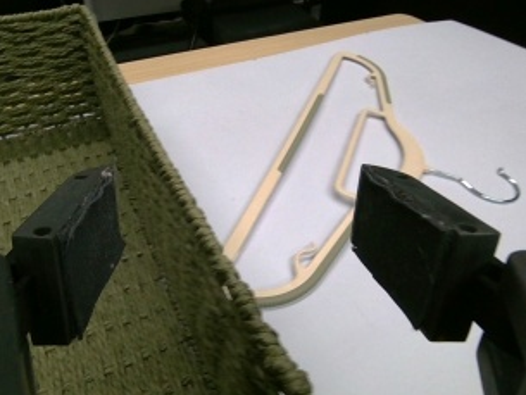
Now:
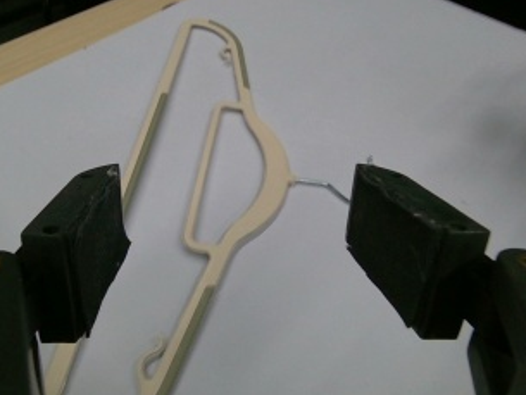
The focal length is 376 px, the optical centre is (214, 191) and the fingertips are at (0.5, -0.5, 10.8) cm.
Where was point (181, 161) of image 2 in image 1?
[332, 141]
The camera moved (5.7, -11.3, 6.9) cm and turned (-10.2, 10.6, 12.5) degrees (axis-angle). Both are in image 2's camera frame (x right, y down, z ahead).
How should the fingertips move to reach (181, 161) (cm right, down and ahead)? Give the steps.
Match in image 1: (332, 141)
Lens distortion: small
With the camera's turn undone = (332, 141) rotated by (10.2, -10.6, -12.5) degrees = (242, 57)
Shift in y = 57 - 161 = -104 px
Pixels from centre = 57 - 191 = -134 px
Depth = (focal length · move down - pixels from centre · move ahead) / shift = (376 · (-11.3) - (-134) · 6.9) / (-104) = (-4248.8 - (-924.6)) / (-104) = -3324.2 / (-104) = 32.0 cm
Right of the camera = (x - centre x) · depth / focal length = (181 - 214) · 32.0 / 376 = -2.8 cm
Down from the camera = (y - centre y) · depth / focal length = (161 - 191) · 32.0 / 376 = -2.6 cm
Offset = (right, down, depth) - fingertips = (-2.8, -2.6, 32.0) - (0.5, -0.5, 10.8) = (-3.3, -2.1, 21.2) cm
Would closing now pinch that exact spot? no
